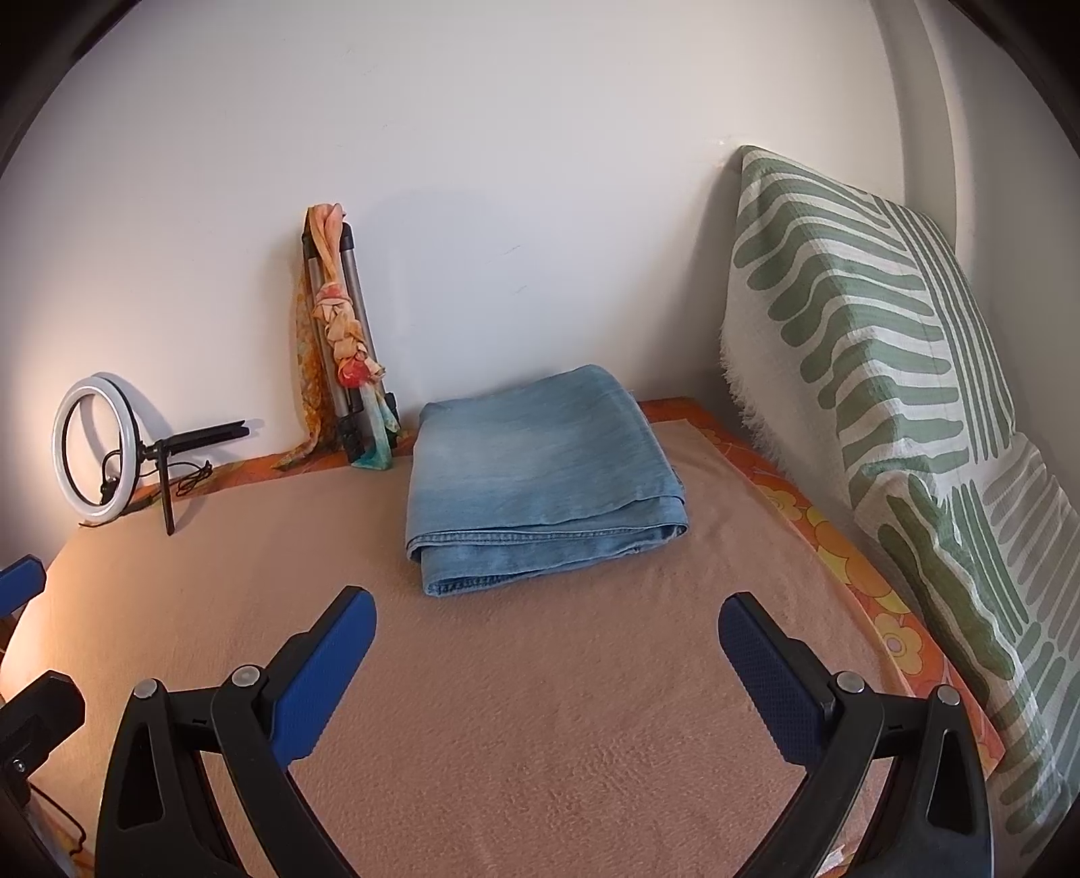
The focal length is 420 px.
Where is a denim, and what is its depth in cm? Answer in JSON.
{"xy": [553, 473], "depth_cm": 39.3}
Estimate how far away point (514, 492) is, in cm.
37.8
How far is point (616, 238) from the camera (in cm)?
49.3
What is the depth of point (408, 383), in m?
0.542
